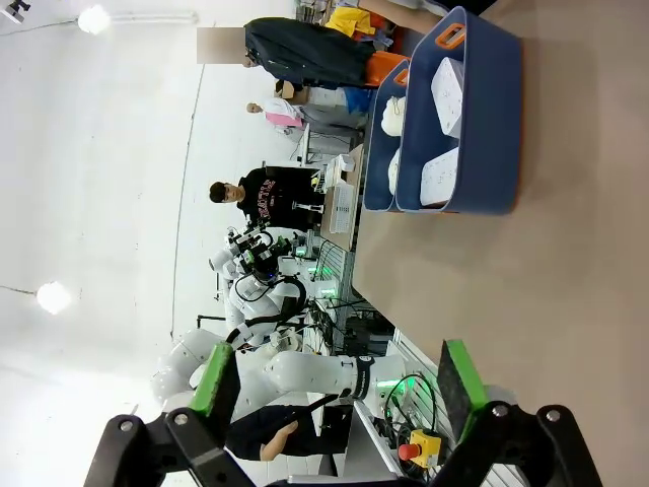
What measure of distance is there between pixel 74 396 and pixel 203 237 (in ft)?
8.957

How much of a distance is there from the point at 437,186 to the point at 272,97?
548.3 cm

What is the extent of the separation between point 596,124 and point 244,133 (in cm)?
547.9

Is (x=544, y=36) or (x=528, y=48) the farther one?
(x=528, y=48)

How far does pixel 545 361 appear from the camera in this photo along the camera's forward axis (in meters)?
0.329

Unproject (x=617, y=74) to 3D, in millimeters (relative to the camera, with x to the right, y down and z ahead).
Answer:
(276, -166, 240)

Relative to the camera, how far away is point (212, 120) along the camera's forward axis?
5.065 metres

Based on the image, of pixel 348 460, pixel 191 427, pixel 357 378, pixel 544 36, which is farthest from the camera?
pixel 348 460

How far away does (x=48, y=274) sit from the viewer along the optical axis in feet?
12.368

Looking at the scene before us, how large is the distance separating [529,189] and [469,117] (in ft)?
0.367

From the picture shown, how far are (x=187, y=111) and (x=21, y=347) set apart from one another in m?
4.015

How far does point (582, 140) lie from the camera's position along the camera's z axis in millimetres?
298

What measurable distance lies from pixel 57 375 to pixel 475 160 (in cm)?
485.3

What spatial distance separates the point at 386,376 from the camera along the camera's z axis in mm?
983

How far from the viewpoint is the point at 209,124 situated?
504.3cm

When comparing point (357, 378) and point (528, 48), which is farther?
point (357, 378)

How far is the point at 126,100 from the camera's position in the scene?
4415 mm

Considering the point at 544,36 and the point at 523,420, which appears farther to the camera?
the point at 544,36

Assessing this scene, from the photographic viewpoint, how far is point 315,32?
1.864 m

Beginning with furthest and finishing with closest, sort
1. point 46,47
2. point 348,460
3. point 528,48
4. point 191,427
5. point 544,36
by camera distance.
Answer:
point 46,47 > point 348,460 > point 528,48 > point 544,36 > point 191,427

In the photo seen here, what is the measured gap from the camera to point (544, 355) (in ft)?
1.093

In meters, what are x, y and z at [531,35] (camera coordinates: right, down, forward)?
(0.267, -0.278, 0.366)

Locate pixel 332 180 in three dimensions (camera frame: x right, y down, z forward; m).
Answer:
(0.044, -0.482, 2.525)
